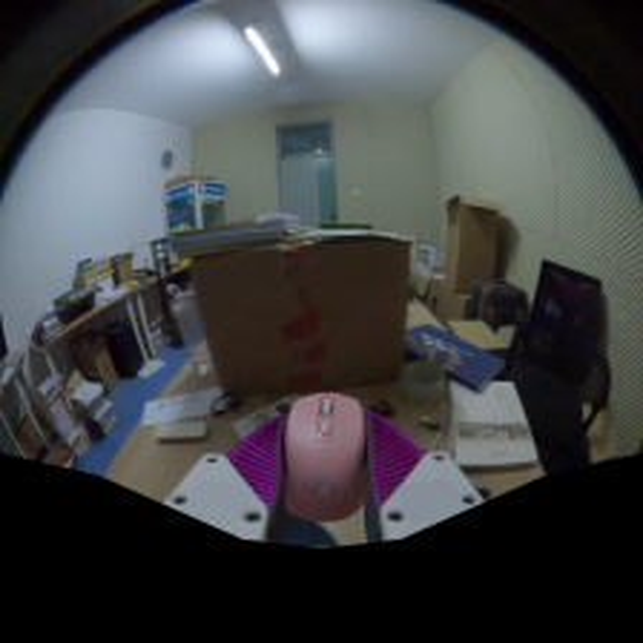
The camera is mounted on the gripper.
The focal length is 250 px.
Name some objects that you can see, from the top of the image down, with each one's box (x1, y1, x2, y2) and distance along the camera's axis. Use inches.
1. brown cardboard box: [445, 195, 499, 293]; 64.8 in
2. brown cardboard box: [192, 238, 410, 393]; 18.4 in
3. white rectangular box: [416, 244, 445, 270]; 119.4 in
4. brown cardboard box: [109, 253, 132, 284]; 72.3 in
5. brown cardboard box: [428, 278, 471, 324]; 82.4 in
6. black backpack: [468, 278, 528, 330]; 55.9 in
7. blue book: [405, 324, 505, 393]; 21.3 in
8. white book: [451, 382, 537, 468]; 13.8 in
9. white paper sheet: [141, 388, 224, 425]; 19.4 in

